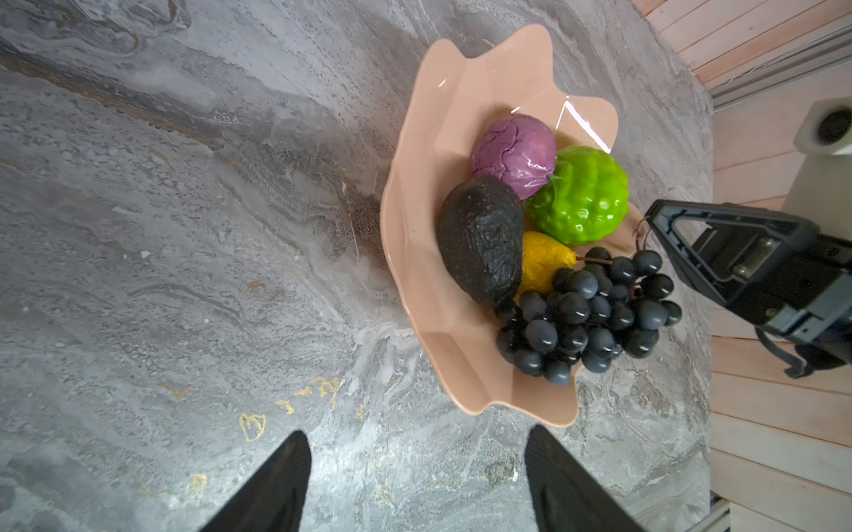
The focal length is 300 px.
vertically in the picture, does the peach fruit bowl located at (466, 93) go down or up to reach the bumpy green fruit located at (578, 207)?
down

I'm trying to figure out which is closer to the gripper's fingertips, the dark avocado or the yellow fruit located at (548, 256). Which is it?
dark avocado

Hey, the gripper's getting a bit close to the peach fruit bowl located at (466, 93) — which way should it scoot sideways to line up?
right

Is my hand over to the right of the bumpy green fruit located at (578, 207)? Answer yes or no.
No

